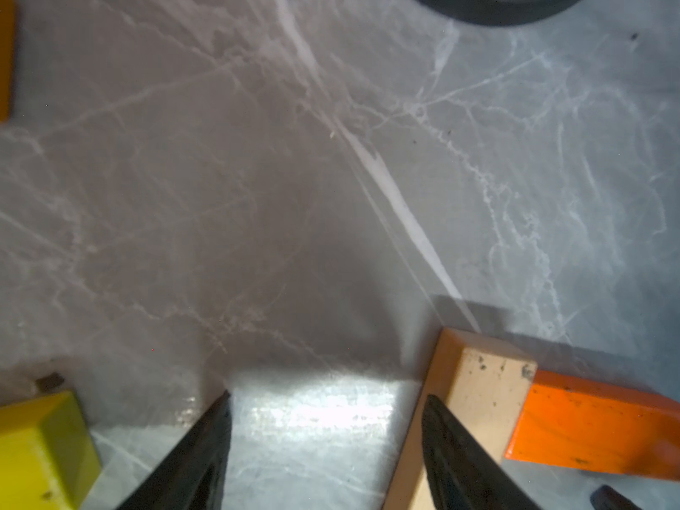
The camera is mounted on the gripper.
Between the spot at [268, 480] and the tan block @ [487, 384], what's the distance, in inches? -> Roughly 3.3 in in a straight line.
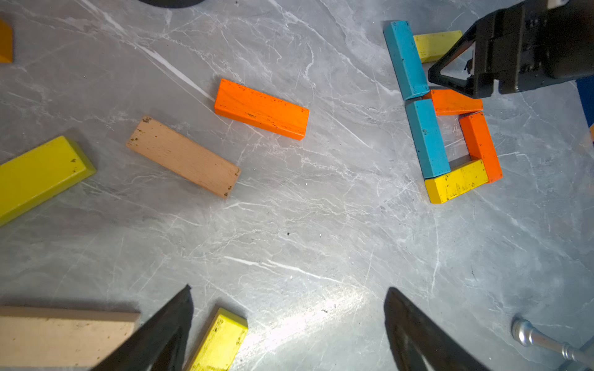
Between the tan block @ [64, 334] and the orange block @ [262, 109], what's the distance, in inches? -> Roughly 8.6 in in a straight line.
